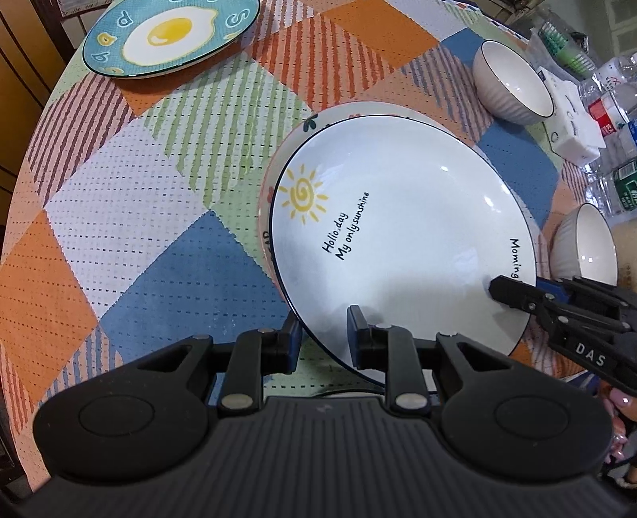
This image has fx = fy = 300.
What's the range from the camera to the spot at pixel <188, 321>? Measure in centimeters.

18.7

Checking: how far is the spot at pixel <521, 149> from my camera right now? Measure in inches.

11.6

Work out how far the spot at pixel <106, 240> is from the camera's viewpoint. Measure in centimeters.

18.5

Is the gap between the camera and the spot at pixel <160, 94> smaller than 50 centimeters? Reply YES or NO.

YES

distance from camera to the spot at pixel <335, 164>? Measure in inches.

7.8

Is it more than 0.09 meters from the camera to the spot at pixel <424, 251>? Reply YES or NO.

YES

